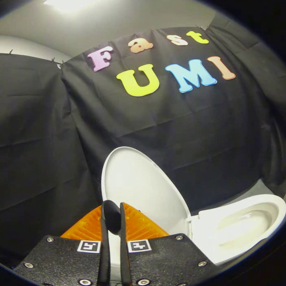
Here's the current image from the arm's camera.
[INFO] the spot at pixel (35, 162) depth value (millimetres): 598
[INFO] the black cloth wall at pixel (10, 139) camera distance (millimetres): 477
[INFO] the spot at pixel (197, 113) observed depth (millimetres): 939
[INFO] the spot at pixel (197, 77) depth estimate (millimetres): 905
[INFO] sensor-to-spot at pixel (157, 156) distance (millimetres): 993
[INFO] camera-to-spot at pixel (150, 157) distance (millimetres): 998
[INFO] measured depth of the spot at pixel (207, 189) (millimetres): 996
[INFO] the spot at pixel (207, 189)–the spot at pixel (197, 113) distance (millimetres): 706
